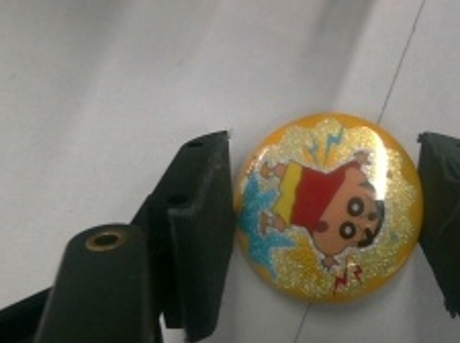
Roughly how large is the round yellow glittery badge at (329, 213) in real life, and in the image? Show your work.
True size ≈ 4.4 cm
Endpoints: (329, 115), (329, 301)
Size in pixels = 301 − 115 = 186 px
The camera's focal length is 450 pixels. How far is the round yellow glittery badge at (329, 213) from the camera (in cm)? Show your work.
Distance = focal length × true size / size in pixels = 450 × 4.4 / 186 = 10.6 cm
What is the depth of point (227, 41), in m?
0.12
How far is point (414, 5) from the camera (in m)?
0.12
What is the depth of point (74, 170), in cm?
10.9
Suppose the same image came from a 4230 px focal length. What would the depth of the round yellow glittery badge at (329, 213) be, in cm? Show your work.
Distance = focal length × true size / size in pixels = 4230 × 4.4 / 186 = 100.1 cm
